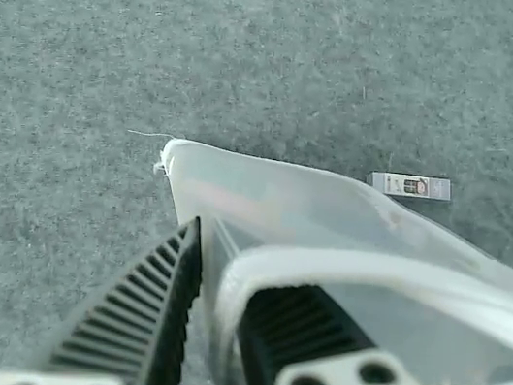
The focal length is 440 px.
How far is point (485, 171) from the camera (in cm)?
37.4
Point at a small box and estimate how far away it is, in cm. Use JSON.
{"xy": [388, 182], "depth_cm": 35.4}
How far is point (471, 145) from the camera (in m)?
0.38
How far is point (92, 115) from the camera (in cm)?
35.9
